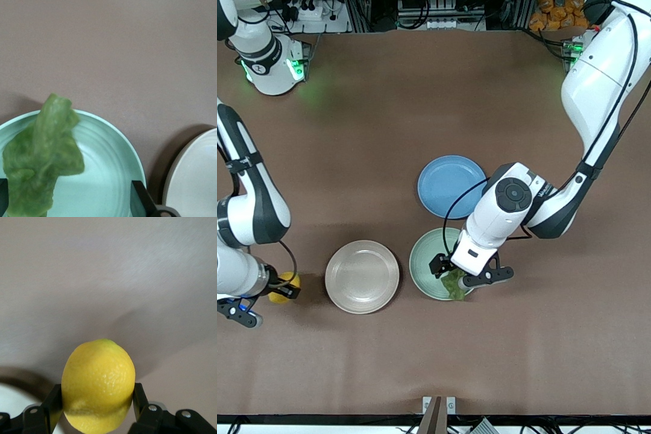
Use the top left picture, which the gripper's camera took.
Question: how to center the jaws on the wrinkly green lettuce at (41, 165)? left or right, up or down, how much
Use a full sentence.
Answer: The lateral and vertical move bringing the gripper in line with the wrinkly green lettuce at (41, 165) is 24 mm left and 16 mm up.

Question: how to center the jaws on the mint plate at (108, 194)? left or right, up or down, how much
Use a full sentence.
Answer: The lateral and vertical move bringing the gripper in line with the mint plate at (108, 194) is 39 mm right and 38 mm down.

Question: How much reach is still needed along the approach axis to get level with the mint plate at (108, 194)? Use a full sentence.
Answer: Moving straight along its axis, the tool tip reaches the level of the mint plate at (108, 194) after 68 mm.

